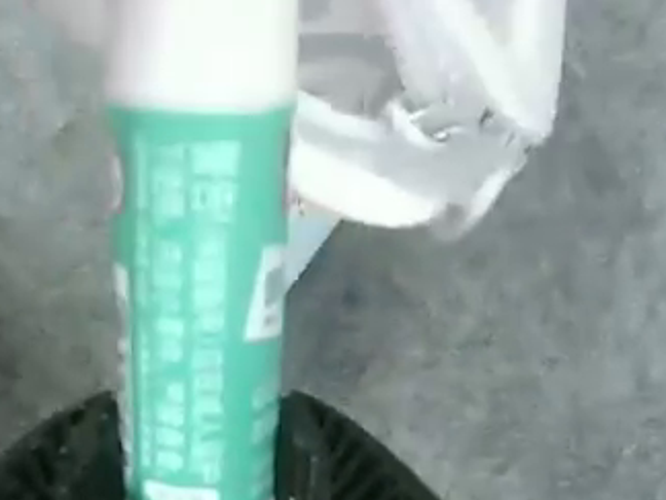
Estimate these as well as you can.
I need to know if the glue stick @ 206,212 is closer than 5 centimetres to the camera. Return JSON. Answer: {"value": false}
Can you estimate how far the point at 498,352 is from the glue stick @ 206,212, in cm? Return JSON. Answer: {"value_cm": 19.0}
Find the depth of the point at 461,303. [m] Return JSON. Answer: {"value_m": 0.283}
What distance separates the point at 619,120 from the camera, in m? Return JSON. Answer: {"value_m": 0.288}
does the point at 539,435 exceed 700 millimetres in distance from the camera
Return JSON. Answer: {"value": false}
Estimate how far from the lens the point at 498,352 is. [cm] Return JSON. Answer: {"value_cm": 28.6}
